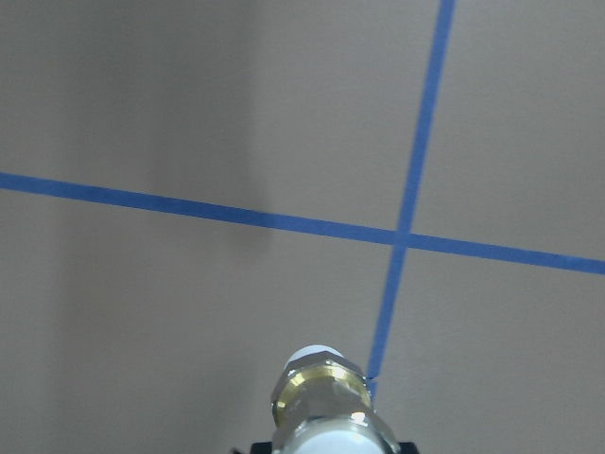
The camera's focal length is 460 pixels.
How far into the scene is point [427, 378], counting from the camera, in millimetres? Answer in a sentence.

The camera is 331 mm from point [427, 378].

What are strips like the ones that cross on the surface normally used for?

They look like tape, which is normally used to mark out areas or stick things together.

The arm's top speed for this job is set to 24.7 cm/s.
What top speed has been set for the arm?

The arm's top speed is set to 24.7 cm/s.

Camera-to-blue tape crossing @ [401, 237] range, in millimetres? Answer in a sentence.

It's roughly 313 mm from the lens.

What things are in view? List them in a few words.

Grey surface, crossing blue lines, shiny metallic object with white parts

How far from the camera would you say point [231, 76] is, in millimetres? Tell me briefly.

Depth: 287 mm.

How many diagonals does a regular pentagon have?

A regular pentagon has five diagonals.

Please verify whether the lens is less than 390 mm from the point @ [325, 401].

Yes.

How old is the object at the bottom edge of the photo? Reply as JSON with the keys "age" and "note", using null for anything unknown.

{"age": null, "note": "The photo can't show how old the object is."}

